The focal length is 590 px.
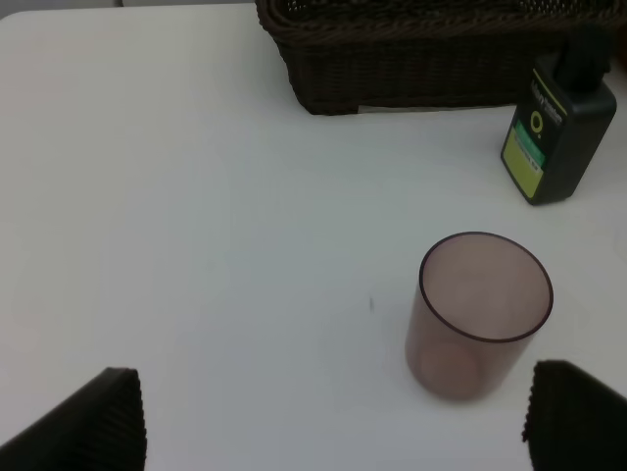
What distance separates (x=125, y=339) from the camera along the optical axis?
15.46 inches

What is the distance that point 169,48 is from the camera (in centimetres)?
60.4

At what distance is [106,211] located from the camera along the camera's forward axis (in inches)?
18.26

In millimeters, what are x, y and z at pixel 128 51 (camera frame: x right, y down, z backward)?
(-182, -179, -599)

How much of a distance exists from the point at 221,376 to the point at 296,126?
9.65 inches

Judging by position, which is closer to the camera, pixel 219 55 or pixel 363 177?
pixel 363 177

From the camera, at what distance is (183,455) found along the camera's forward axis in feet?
1.131

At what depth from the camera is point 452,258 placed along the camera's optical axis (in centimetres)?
34.3

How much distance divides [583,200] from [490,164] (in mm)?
77

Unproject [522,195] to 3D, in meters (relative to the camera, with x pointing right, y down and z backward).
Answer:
(0.168, -0.029, -0.478)

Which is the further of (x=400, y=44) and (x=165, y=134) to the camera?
(x=165, y=134)

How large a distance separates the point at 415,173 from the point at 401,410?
8.16 inches

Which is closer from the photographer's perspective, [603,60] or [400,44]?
[603,60]

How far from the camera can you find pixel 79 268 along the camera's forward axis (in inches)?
16.88

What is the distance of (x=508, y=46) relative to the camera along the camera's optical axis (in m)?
0.477

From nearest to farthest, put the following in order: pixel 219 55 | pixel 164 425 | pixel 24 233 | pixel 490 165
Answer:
pixel 164 425 < pixel 24 233 < pixel 490 165 < pixel 219 55

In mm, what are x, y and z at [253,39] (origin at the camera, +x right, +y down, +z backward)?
(-60, -197, -615)

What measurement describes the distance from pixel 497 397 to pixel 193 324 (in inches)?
7.86

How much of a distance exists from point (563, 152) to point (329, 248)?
0.177m

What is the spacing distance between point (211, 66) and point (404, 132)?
0.204 metres

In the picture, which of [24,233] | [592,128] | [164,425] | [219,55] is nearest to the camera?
[164,425]

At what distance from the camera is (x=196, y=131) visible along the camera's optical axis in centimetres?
52.4

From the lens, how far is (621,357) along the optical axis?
0.387 metres
